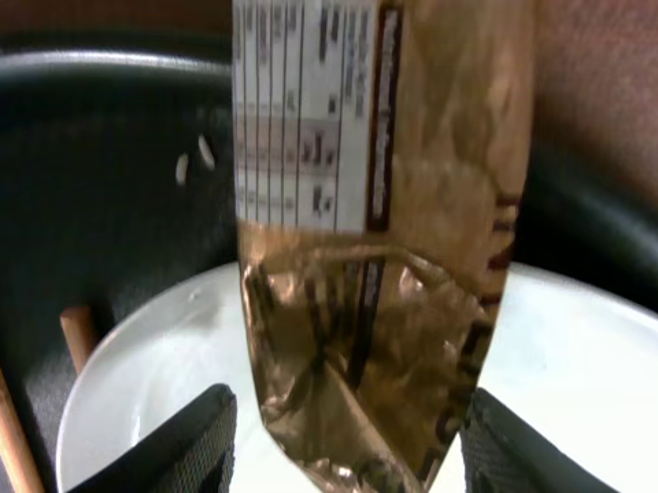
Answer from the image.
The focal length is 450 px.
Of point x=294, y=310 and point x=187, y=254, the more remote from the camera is point x=187, y=254.
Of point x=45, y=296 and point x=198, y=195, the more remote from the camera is point x=45, y=296.
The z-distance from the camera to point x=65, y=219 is 5 in.
